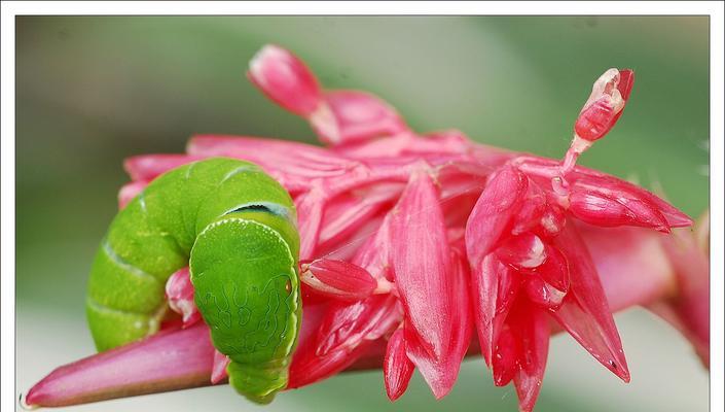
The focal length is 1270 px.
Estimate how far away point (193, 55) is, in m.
0.152
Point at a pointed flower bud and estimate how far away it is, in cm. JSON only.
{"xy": [338, 279], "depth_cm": 11.1}
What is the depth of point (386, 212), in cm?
12.1
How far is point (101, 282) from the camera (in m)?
0.124
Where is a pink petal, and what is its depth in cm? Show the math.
Location: (423, 264)
Edges: (414, 173), (435, 356)
Size in pixels = √((435 − 414)² + (356 − 173)²) = 184 px
Physical size ≈ 1.6 cm
Distance from the camera = focal length × physical size ÷ size in pixels = 1270 × 1.6 ÷ 184 = 11.0 cm
